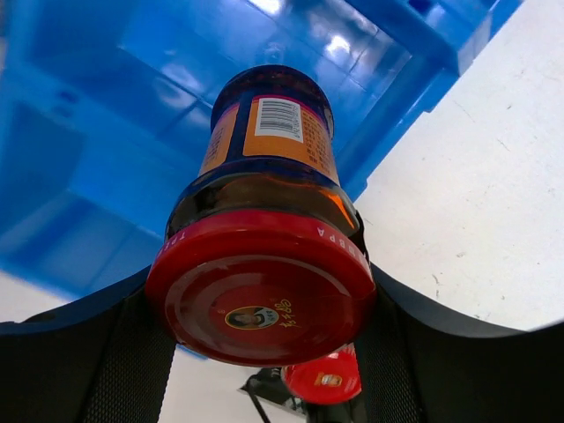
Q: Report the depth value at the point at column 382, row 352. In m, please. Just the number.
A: 0.093
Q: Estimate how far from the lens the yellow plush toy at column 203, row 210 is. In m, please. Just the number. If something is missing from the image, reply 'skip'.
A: skip
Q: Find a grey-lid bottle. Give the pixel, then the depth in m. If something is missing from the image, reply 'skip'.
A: skip
